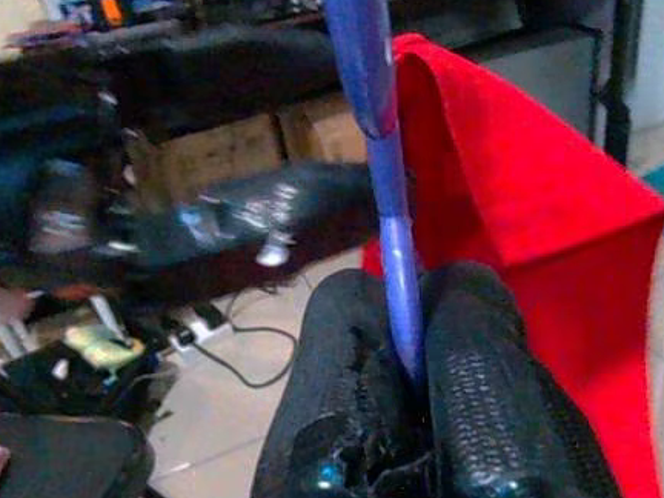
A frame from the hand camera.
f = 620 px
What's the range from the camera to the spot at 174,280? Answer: 0.140 m
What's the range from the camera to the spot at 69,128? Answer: 0.151 m
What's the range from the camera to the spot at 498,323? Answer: 0.073 m
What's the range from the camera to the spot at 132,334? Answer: 1.419 m
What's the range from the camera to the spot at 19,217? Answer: 0.147 m
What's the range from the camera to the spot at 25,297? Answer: 0.164 m
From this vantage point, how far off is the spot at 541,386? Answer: 0.065 m
